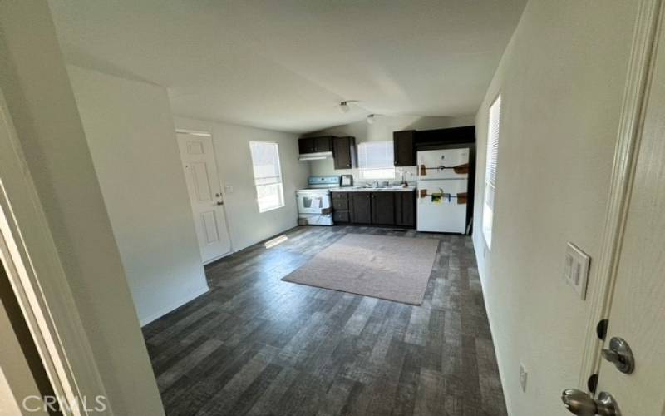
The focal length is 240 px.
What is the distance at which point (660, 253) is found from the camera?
14.6 inches

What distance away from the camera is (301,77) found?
106 inches

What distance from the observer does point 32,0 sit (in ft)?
2.01

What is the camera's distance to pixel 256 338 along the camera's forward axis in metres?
2.12

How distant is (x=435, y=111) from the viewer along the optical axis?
4172 millimetres

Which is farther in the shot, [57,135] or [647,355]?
[57,135]

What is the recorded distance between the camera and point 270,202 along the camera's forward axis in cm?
529

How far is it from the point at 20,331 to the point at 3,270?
0.15 metres

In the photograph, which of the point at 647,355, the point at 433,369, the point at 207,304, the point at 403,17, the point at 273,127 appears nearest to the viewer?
the point at 647,355

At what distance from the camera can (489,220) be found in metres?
2.53

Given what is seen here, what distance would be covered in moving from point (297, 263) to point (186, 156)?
2292 millimetres

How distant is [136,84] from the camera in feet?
7.41

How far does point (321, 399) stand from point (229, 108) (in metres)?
3.45

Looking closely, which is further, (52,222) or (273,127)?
(273,127)

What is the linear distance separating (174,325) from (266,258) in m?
1.73

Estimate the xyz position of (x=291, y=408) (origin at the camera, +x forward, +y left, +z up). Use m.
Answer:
(1.49, 0.26, -1.25)

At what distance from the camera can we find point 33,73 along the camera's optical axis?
0.60m

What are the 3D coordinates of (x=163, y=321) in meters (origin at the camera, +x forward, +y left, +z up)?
(2.45, 1.74, -1.17)

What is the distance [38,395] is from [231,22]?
1943 millimetres

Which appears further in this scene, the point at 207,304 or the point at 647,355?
the point at 207,304

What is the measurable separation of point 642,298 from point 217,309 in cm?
297

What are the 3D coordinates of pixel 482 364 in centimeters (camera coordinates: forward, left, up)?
(172, -108, -113)

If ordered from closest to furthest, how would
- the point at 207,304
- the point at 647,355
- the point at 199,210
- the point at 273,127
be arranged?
the point at 647,355 < the point at 207,304 < the point at 199,210 < the point at 273,127
